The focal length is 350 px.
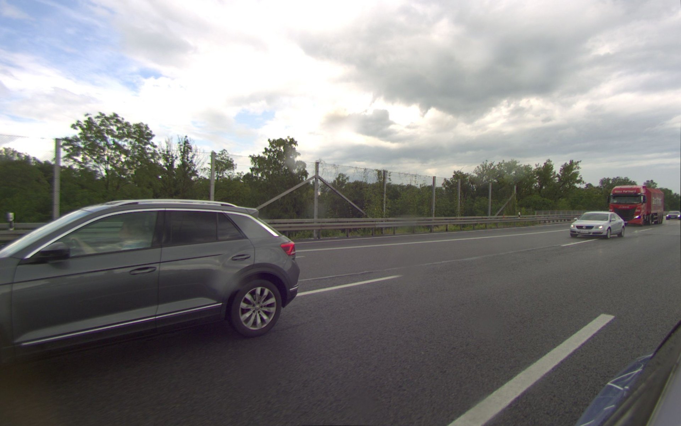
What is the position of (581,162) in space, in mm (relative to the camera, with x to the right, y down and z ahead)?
(52453, -9578, 75177)

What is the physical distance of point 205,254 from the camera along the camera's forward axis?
3722 millimetres

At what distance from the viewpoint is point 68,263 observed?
10.1 ft

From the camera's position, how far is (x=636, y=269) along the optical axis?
28.9 feet

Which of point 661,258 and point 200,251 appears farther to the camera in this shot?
point 661,258

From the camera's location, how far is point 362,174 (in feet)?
75.3

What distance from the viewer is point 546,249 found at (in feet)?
42.5

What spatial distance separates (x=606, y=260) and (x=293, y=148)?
4750cm

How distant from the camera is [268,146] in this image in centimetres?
5839

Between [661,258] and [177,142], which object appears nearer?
[661,258]

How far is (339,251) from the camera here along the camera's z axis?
1188 centimetres

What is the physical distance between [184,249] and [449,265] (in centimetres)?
716

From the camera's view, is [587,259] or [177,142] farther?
[177,142]

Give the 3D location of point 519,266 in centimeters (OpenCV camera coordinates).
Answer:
(470, 142, 904)

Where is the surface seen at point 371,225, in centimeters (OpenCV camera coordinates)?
(211, 96, 2075)

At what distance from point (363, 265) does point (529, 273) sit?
390cm

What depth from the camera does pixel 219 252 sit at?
3808mm

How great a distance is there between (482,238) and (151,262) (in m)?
16.8

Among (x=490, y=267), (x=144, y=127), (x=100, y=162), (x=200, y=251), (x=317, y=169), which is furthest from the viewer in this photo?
(x=144, y=127)

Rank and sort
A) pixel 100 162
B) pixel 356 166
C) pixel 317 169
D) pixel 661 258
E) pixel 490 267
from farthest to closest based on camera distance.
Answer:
pixel 100 162
pixel 356 166
pixel 317 169
pixel 661 258
pixel 490 267

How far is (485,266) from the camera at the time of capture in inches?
355

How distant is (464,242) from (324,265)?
327 inches

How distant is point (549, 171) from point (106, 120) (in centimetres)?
8106
